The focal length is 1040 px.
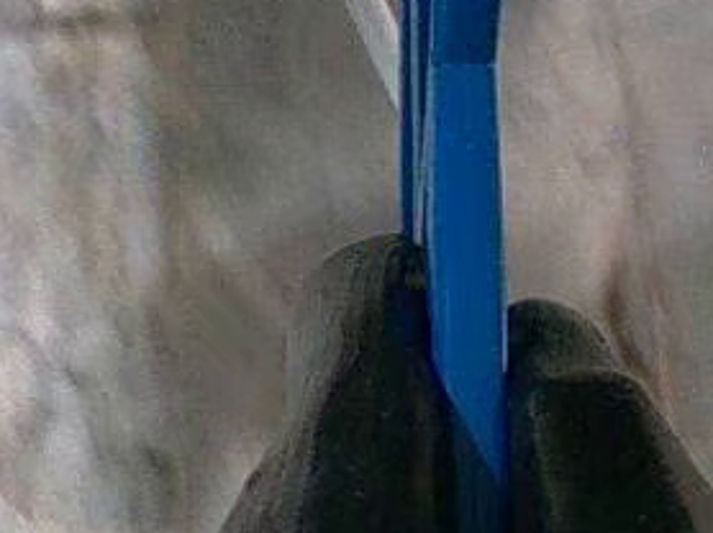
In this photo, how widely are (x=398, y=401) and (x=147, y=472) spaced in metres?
0.625

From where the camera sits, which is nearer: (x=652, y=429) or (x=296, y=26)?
(x=652, y=429)

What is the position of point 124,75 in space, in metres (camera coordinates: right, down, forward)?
(-0.165, -0.136, 0.746)

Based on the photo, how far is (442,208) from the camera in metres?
0.077

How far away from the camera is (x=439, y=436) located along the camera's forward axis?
6.8 centimetres

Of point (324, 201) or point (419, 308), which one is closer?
point (419, 308)

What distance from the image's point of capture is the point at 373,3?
0.679 m

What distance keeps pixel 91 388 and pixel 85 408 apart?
14mm

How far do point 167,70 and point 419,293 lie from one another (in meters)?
0.695

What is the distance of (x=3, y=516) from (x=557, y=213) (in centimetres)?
42.4

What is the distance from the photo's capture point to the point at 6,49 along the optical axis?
0.748 metres

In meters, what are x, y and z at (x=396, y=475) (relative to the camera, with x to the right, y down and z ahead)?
(0.002, 0.013, 0.063)

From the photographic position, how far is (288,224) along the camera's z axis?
2.358ft

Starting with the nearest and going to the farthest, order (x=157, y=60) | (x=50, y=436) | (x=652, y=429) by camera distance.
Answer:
1. (x=652, y=429)
2. (x=50, y=436)
3. (x=157, y=60)

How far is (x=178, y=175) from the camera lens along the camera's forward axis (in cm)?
72.6

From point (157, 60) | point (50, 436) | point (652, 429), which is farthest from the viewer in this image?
point (157, 60)

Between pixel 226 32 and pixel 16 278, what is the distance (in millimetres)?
231

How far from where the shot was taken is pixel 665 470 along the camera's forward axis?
0.215 ft

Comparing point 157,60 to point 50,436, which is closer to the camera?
point 50,436

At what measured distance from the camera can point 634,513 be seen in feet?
0.202

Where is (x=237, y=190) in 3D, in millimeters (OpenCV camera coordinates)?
(-83, -52, 724)

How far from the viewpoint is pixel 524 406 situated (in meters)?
0.071
